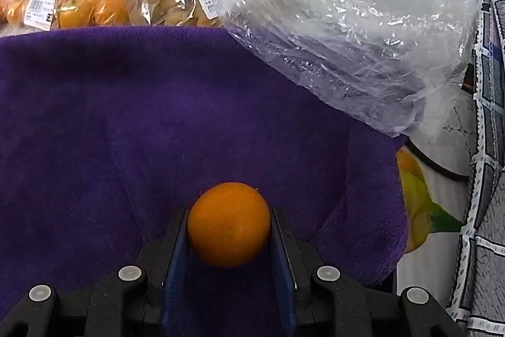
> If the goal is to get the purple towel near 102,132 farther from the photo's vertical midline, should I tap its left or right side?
right
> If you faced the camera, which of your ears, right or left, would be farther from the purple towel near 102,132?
left
